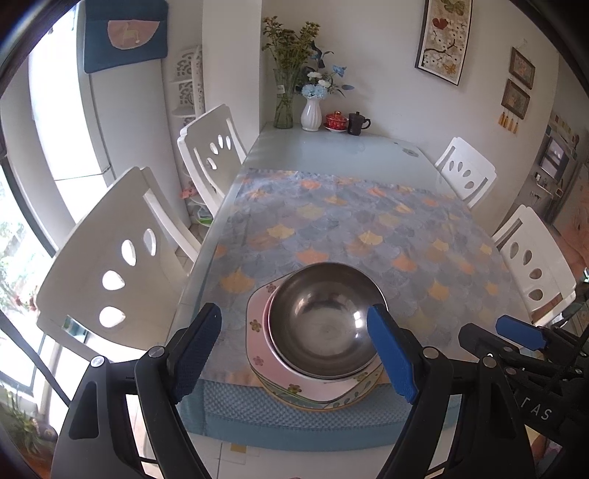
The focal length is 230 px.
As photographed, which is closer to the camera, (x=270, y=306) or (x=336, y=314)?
(x=270, y=306)

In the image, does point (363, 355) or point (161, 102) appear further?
point (161, 102)

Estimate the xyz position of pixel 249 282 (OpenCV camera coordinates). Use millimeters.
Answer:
(-73, 61, 375)

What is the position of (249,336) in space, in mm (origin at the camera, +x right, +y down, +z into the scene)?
(-54, 115, 269)

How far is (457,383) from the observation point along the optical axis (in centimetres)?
5.6

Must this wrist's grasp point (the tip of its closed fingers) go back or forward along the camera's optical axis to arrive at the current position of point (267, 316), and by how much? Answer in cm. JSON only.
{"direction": "forward", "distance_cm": 8.2}

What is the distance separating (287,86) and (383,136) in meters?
0.546

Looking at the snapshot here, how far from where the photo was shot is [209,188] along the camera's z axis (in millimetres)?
593

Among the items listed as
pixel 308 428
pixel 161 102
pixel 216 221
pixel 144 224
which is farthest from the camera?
pixel 161 102

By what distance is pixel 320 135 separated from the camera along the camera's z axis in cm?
90.8

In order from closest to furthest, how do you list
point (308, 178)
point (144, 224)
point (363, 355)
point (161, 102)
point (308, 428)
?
1. point (363, 355)
2. point (308, 428)
3. point (144, 224)
4. point (308, 178)
5. point (161, 102)

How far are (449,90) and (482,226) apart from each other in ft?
2.554

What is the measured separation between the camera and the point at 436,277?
1.326ft

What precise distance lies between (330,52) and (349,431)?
121.3 centimetres

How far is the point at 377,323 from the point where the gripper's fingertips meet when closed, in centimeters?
5.1

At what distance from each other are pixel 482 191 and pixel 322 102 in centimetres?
80.3

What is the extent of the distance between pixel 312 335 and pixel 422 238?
0.401m

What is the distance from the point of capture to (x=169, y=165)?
3.603 feet

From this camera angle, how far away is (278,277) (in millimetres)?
386

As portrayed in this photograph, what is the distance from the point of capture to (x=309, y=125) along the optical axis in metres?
0.912

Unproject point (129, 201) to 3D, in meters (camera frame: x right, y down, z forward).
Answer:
(-0.299, -0.082, 0.334)

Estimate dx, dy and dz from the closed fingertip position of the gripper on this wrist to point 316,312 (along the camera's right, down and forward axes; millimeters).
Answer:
(27, 39, 112)

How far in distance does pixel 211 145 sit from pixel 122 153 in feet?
1.587

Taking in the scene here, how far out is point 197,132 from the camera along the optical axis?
534 millimetres

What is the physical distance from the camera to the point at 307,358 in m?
0.196

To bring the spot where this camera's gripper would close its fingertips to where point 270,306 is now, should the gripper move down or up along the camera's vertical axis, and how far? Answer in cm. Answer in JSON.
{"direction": "down", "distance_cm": 2.5}

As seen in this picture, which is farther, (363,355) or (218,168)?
(218,168)
